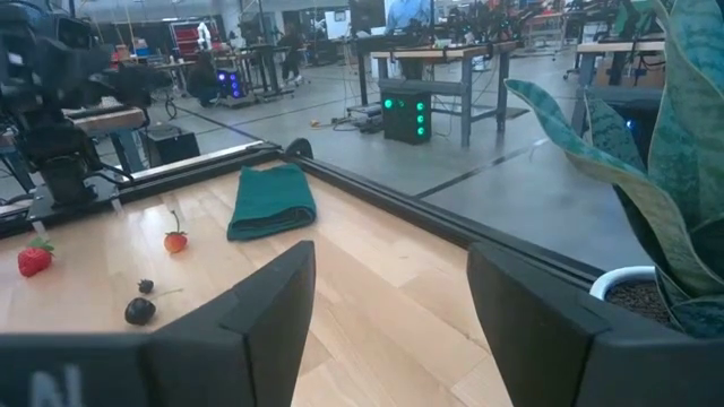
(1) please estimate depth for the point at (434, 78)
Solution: It's 360.6 cm away.
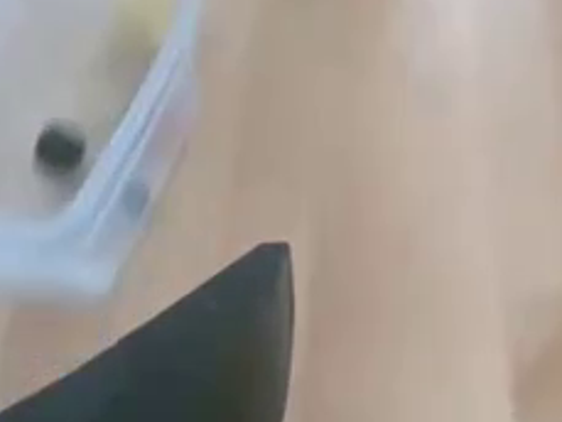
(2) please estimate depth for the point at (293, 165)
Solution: It's 43.9 cm away.
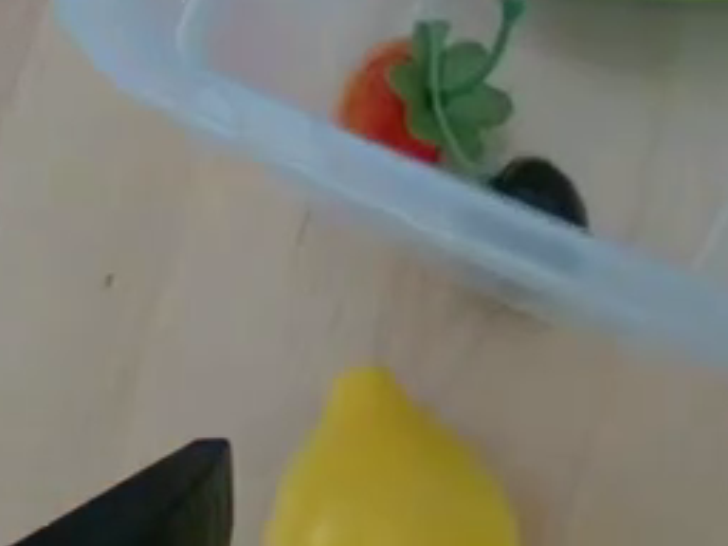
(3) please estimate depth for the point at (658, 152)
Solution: It's 19.2 cm away.
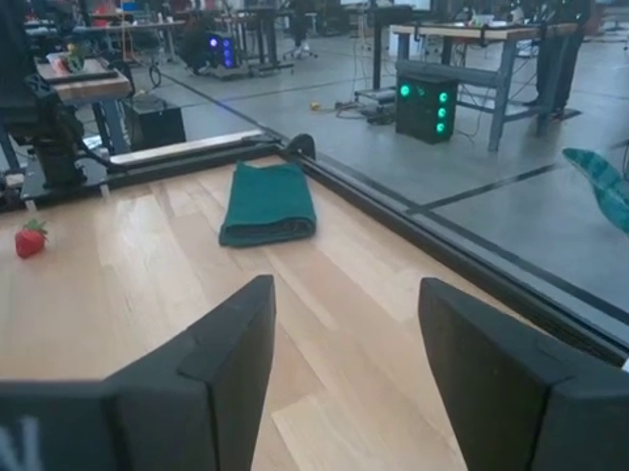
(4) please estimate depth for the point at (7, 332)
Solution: It's 39.5 cm away.
